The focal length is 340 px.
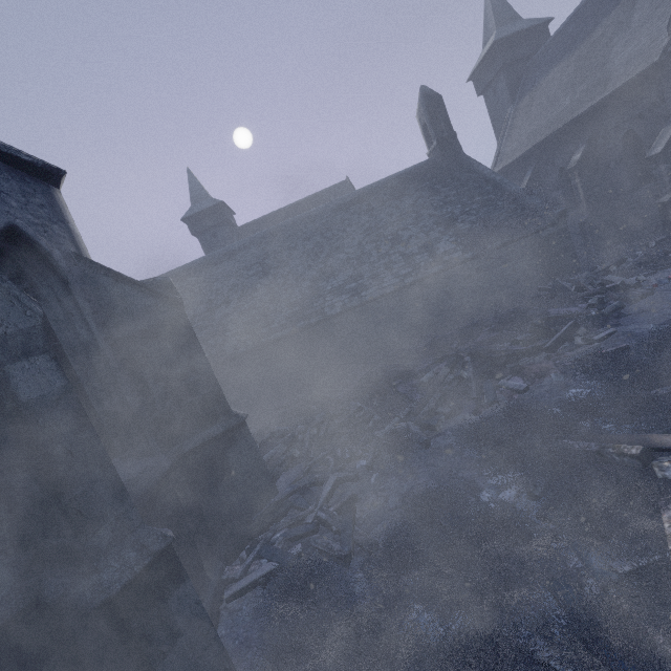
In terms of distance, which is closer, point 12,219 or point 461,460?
point 12,219

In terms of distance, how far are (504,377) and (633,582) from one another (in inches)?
226

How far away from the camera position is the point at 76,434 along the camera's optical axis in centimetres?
311

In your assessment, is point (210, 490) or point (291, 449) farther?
point (291, 449)

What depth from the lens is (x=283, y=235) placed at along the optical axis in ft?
68.3

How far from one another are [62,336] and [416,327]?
13595 mm

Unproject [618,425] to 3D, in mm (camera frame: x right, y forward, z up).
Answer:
(4681, 5559, -1485)

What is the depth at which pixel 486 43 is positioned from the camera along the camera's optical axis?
25.6 meters

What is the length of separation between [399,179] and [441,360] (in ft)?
47.6

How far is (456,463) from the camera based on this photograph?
6.35 metres

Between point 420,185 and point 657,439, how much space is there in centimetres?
1847

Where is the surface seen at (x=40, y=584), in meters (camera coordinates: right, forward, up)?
(-2.92, 3.31, -2.46)

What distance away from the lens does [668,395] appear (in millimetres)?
5348

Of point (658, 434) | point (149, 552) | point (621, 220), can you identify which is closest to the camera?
point (149, 552)

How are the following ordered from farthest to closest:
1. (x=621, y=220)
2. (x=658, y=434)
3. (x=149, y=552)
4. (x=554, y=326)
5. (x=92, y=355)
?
(x=621, y=220) → (x=554, y=326) → (x=92, y=355) → (x=658, y=434) → (x=149, y=552)

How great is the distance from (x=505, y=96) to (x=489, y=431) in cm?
2865

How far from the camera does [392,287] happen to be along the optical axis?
15.7m

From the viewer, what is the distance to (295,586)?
15.7ft

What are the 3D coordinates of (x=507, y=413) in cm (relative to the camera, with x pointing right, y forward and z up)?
(349, 678, -158)

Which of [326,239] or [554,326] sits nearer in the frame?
[554,326]

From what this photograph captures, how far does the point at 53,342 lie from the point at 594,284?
1620cm

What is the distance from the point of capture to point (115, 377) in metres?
5.45

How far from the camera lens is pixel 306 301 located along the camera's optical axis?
54.6 ft
